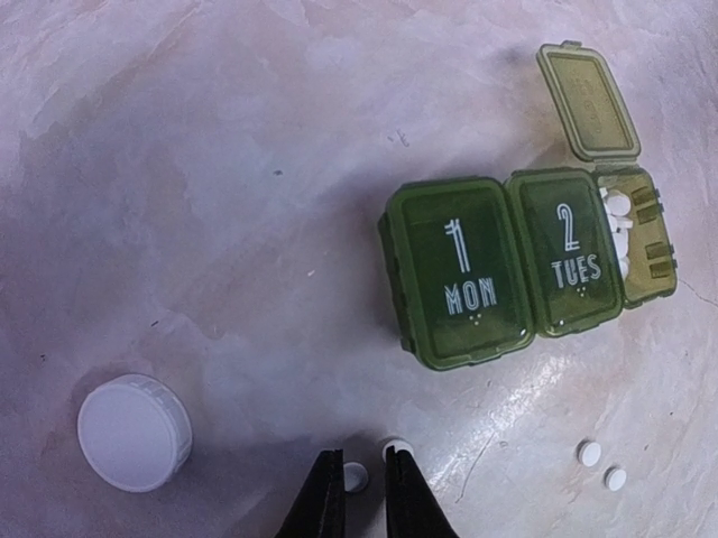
left or right: which way does the white cap at (132, 423) go to reach the dark green container strip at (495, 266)?
A. left
B. right

B

To be placed on the white cap at (132, 423), does the dark green container strip have to go down or up in the frame?
A. down
B. up

A

